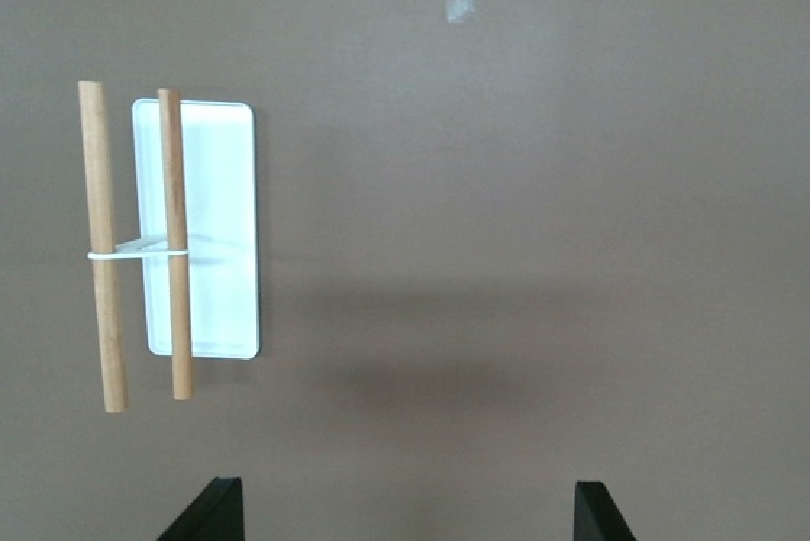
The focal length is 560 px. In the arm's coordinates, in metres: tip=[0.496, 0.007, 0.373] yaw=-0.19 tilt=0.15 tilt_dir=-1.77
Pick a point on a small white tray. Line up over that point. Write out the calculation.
Small white tray: at (218, 128)
Where the gripper would land: (436, 250)
Gap right in the image ≈ -0.194 m
Gap up in the image ≈ 0.114 m
Image right, in the arm's axes = (cos(yaw), sin(yaw)) = (cos(-0.19), sin(-0.19)) = (0.982, -0.189)
Image up, in the arm's axes = (-sin(yaw), cos(yaw)) = (0.189, 0.982)
Move = gap right · image right + gap up · image up = -0.194 · (0.982, -0.189) + 0.114 · (0.189, 0.982) = (-0.169, 0.149) m
New position = tip + move = (0.496, 0.007) + (-0.169, 0.149) = (0.327, 0.156) m
Length of the move = √((-0.169)² + 0.149²) = 0.225 m
Lined up to begin with (within 0.02 m)? 0.225 ≥ 0.02, so no
